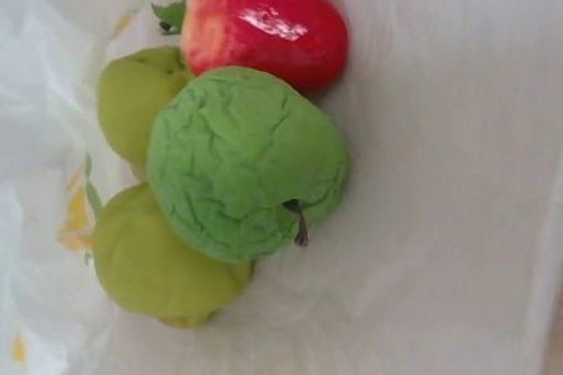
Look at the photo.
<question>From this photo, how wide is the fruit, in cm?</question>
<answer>6.8</answer>
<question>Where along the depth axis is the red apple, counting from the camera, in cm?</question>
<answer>18.9</answer>
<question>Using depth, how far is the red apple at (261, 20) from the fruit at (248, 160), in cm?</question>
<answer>5.6</answer>
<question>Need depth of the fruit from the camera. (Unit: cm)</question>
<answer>17.1</answer>
